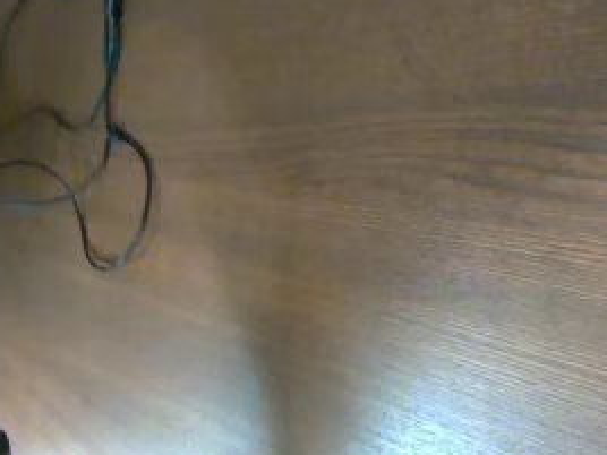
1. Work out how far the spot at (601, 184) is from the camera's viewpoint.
28.4 cm
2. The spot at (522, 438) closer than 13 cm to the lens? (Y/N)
N
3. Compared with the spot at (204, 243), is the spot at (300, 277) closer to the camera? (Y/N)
Y
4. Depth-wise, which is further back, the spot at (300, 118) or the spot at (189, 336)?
the spot at (189, 336)
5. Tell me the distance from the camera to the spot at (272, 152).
45.8 cm
